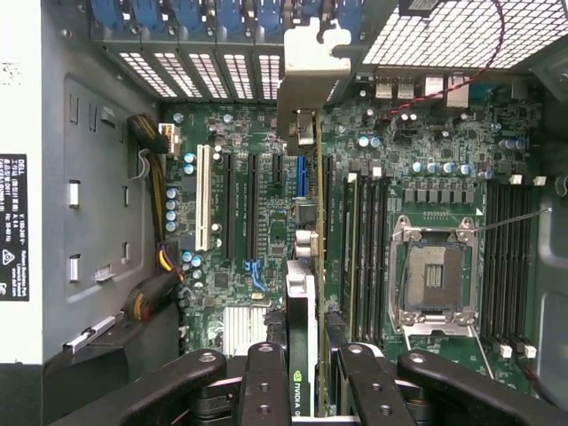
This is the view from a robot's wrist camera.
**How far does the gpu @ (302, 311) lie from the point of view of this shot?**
around 13.6 centimetres

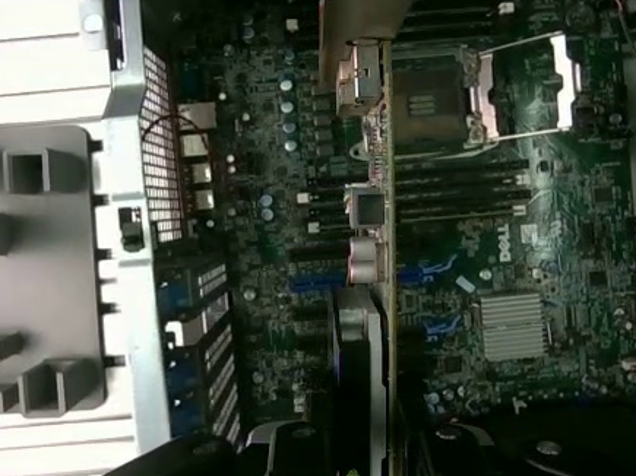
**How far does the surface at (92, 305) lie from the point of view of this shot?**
around 42.4 centimetres

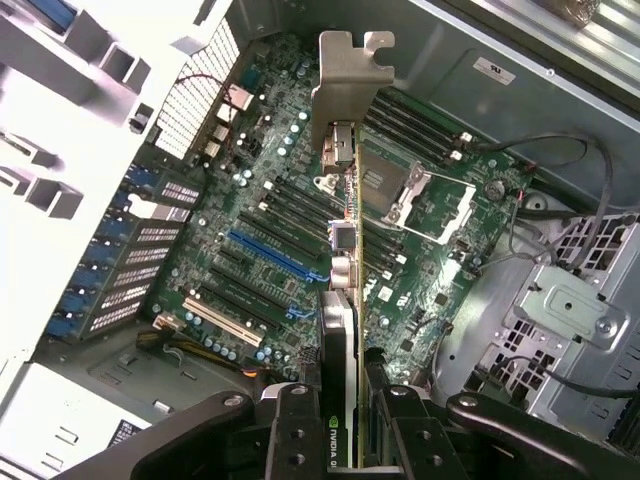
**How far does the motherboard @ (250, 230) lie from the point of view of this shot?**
around 39.9 centimetres

